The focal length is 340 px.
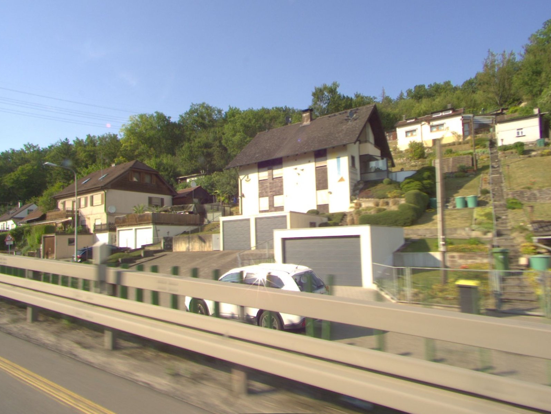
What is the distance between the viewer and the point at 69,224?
125ft

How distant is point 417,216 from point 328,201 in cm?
791

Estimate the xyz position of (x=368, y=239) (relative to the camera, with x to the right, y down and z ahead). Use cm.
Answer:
(404, 137, 1456)

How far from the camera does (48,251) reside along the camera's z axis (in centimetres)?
3485

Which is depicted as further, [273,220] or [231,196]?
[231,196]

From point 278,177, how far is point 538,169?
81.9 feet

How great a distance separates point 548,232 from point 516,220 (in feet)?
30.8

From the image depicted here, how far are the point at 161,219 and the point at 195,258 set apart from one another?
10.6 meters

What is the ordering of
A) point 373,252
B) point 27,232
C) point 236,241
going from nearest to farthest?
point 373,252
point 236,241
point 27,232

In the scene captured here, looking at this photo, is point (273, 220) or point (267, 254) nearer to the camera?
point (267, 254)

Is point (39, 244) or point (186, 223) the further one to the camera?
point (39, 244)

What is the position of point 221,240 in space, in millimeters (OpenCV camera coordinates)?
(-4028, 2399, 25059)

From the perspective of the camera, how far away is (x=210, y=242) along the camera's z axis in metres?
25.7

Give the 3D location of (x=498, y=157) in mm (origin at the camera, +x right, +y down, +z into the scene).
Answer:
(26158, -5617, 39763)

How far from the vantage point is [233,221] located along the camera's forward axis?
2458cm

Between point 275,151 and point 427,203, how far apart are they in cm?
1462

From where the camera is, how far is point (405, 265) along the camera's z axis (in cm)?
1689

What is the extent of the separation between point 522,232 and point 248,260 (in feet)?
49.2

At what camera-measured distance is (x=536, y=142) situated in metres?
40.8

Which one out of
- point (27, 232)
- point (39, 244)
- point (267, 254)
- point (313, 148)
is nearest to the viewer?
point (267, 254)

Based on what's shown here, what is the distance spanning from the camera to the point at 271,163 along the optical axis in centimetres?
3338

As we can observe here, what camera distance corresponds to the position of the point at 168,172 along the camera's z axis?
6494 cm

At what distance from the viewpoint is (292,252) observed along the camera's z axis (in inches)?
664
